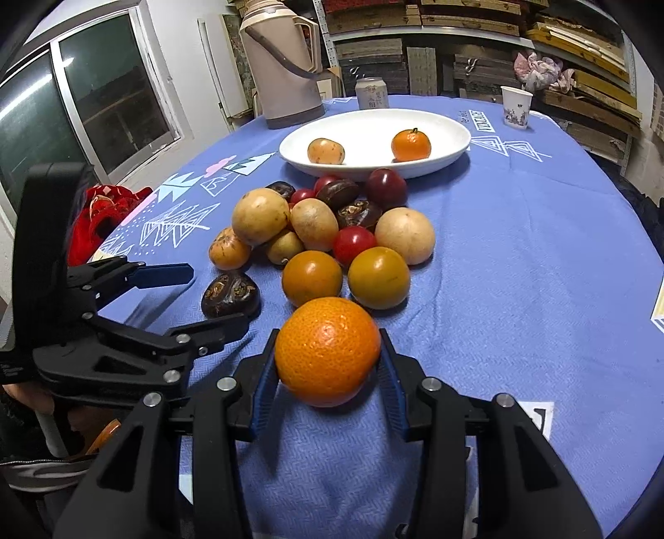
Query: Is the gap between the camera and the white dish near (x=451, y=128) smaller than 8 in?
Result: no
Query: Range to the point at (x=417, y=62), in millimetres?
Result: 978 mm
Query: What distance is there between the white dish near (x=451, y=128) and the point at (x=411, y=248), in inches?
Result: 10 in
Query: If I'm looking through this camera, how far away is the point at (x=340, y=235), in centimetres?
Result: 18 cm
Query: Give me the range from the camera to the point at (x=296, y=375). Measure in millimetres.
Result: 88 mm
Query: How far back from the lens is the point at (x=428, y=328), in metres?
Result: 0.14 m
